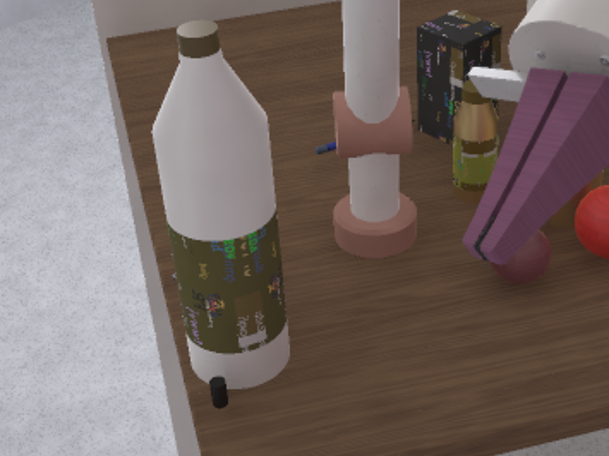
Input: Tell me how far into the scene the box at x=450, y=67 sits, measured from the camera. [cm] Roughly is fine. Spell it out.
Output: one hundred sixteen centimetres
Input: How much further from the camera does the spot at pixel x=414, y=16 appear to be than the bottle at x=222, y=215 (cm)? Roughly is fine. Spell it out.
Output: seventy centimetres
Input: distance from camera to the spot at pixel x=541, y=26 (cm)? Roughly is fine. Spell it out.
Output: forty-three centimetres
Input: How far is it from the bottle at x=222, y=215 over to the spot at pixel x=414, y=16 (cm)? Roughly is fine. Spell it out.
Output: seventy-nine centimetres
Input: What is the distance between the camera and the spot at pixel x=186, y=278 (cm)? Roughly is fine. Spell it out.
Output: eighty-five centimetres
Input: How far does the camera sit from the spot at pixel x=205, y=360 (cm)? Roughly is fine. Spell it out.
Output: ninety centimetres
